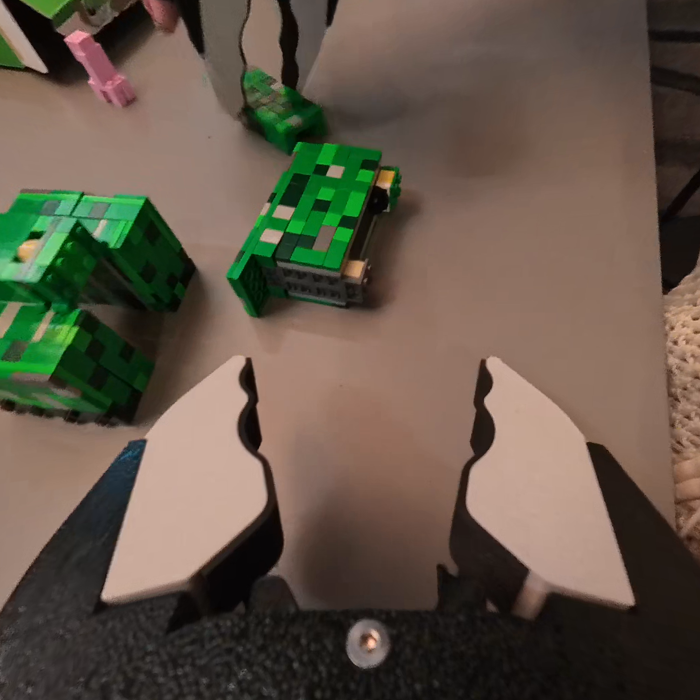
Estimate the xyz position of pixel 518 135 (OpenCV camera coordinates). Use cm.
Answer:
(11.2, -13.9, 25.7)

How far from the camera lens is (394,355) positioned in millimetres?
187

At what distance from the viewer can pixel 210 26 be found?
8.52 inches

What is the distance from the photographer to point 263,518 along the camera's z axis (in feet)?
0.224

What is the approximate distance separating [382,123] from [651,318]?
0.694 ft

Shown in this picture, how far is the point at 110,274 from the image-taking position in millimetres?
190

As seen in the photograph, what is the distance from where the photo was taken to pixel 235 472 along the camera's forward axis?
0.078m

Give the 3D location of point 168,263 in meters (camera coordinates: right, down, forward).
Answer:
(-0.094, -0.043, 0.205)

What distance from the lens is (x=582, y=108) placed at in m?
0.264

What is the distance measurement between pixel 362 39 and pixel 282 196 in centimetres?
22.1

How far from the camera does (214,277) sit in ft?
0.734

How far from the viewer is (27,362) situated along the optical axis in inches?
5.76

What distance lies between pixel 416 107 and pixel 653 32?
206.3 cm

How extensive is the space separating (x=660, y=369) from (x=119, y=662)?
216mm

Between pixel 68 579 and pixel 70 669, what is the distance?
1.4 cm

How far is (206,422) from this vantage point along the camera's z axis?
94 mm

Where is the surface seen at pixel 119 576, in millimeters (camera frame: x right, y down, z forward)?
(-37, 37, 59)

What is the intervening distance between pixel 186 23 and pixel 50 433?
21.7 centimetres
